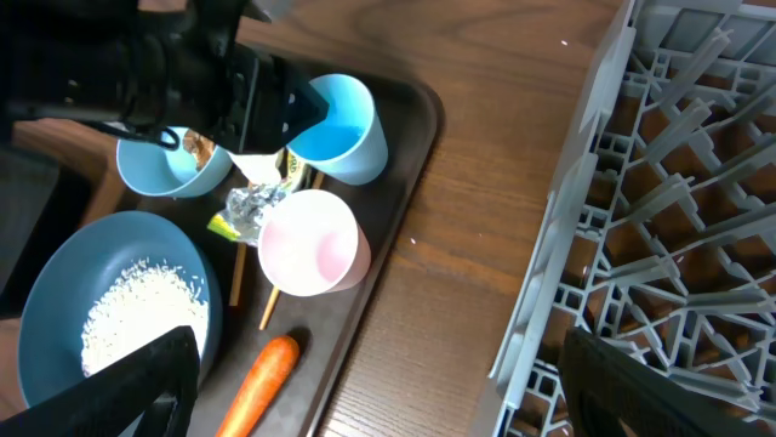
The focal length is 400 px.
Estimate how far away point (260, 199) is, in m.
0.367
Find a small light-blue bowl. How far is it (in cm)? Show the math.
Pixel: (158, 170)
Opposite edges: (118, 166), (225, 174)
Size in the image = √((225 − 118)² + (174 − 166)²) = 107 px
True size ≈ 10.6 cm
Distance from the camera = focal length × true size / size in the image = 400 × 10.6 / 107 = 39.6 cm
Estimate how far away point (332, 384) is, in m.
0.337
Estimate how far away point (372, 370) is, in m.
0.336
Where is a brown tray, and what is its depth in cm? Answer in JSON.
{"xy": [319, 319], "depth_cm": 35.3}
